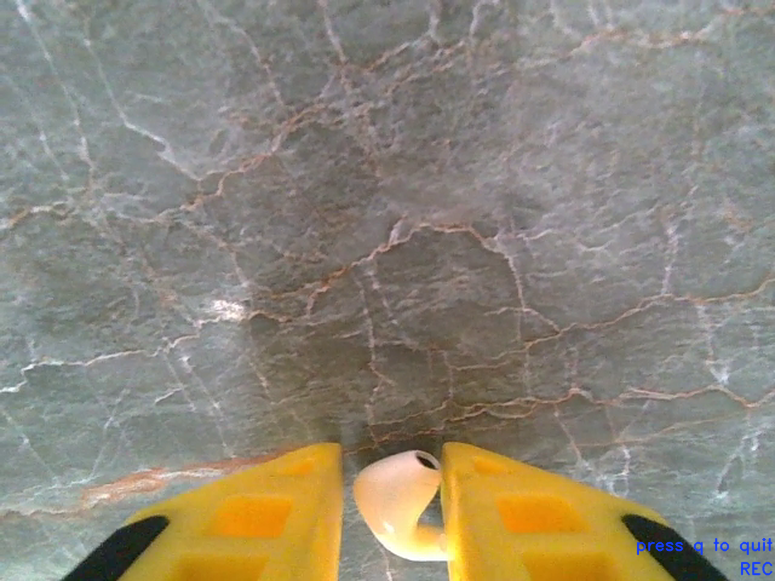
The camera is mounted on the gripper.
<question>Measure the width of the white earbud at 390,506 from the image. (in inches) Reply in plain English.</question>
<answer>Edge to edge, the white earbud at 390,506 spans 0.5 inches.</answer>
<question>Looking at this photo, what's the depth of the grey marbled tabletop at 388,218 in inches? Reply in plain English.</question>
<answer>Relative to the camera, the grey marbled tabletop at 388,218 sits at a depth of 2.8 inches.</answer>
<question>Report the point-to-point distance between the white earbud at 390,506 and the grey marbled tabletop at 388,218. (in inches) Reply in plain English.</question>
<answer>The vector from the white earbud at 390,506 to the grey marbled tabletop at 388,218 has a length of 2.1 inches.</answer>
